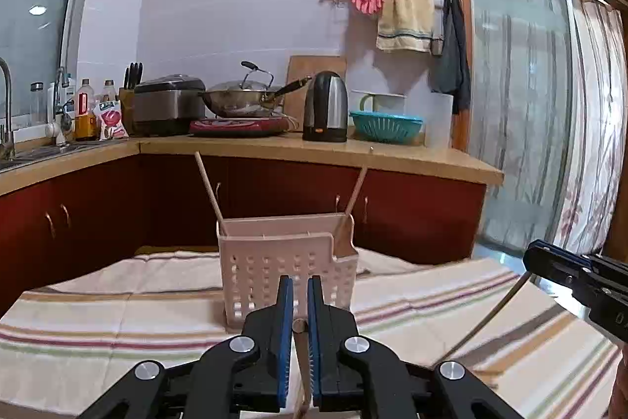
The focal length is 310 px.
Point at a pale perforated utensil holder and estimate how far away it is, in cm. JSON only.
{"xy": [260, 249], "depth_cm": 35.1}
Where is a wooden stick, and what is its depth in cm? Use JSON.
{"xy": [219, 224], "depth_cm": 37.6}
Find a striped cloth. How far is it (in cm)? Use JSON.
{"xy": [68, 338], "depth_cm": 31.1}
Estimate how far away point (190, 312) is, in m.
0.419
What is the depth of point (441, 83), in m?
1.051
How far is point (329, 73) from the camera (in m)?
0.890
